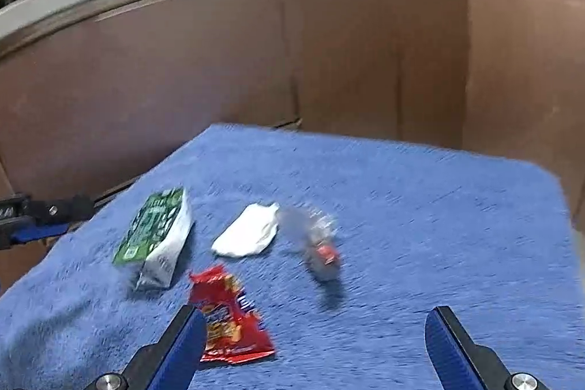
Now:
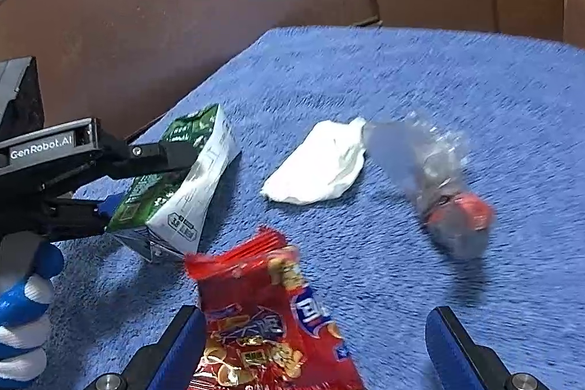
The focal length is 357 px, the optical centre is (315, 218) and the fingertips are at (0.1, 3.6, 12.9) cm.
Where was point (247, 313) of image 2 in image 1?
[213, 304]
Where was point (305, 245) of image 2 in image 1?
[239, 279]
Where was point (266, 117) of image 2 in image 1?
[212, 198]
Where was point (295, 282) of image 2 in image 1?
[237, 288]
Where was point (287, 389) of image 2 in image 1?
[232, 350]
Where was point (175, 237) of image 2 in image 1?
[160, 270]
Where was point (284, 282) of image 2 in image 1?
[231, 288]
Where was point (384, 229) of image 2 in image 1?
[286, 270]
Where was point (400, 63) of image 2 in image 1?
[306, 164]
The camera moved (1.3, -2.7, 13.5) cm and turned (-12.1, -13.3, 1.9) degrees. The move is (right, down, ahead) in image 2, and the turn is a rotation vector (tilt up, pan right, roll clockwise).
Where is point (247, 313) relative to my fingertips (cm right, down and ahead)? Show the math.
In image 1: (213, 304)
Lens distortion: small
Corrected for the turn = (213, 304) rotated by (12.1, 13.3, -1.9) degrees = (302, 227)
Shift in y = 227 - 313 = -86 px
Pixels from centre = 227 - 218 = 9 px
Depth = (focal length × move down - pixels from centre × move ahead) / shift = (357 × (-2.7) - 9 × 13.5) / (-86) = (-963.9 - 121.5) / (-86) = -1085.4 / (-86) = 12.6 cm
Right of the camera = (x - centre x) × depth / focal length = (247 - 315) × 12.6 / 357 = -2.4 cm
Down from the camera = (y - centre y) × depth / focal length = (313 - 218) × 12.6 / 357 = 3.4 cm
From the fingertips = (right, down, depth) - fingertips = (-2.4, 3.4, 12.6) - (0.1, 3.6, 12.9) = (-2.5, -0.2, -0.3) cm
Between the fingers? maybe
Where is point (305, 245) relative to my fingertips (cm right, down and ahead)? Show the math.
In image 1: (239, 279)
Lens distortion: too large to triangulate
Depth ≈ 19.8 cm
Right of the camera = (x - centre x) × depth / focal length = (305 - 315) × 19.8 / 357 = -0.6 cm
Down from the camera = (y - centre y) × depth / focal length = (245 - 218) × 19.8 / 357 = 1.5 cm
From the fingertips = (right, down, depth) - fingertips = (-0.6, 1.5, 19.8) - (0.1, 3.6, 12.9) = (-0.7, -2.1, 6.9) cm
Between the fingers? no
